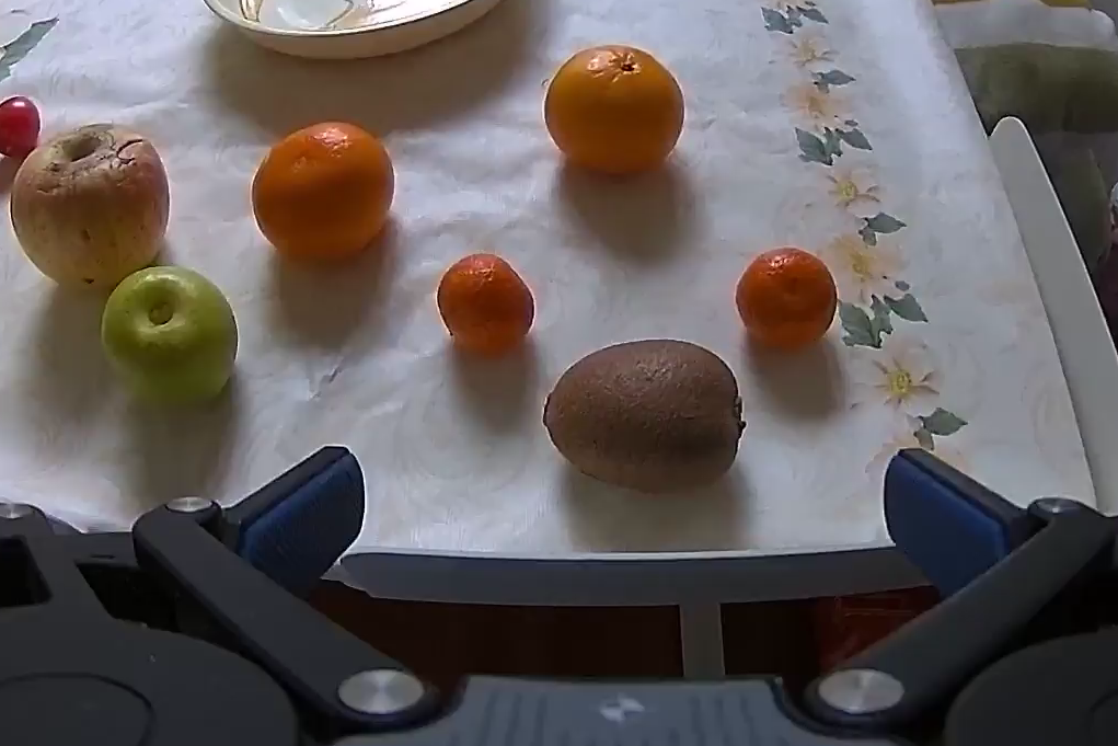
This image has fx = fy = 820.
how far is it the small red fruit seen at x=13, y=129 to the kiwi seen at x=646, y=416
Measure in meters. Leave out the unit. 0.346
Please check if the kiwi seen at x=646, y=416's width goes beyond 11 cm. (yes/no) no
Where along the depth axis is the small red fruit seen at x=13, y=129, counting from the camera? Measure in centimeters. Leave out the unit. 32.9
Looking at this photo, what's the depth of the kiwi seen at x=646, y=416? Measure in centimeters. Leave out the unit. 24.0
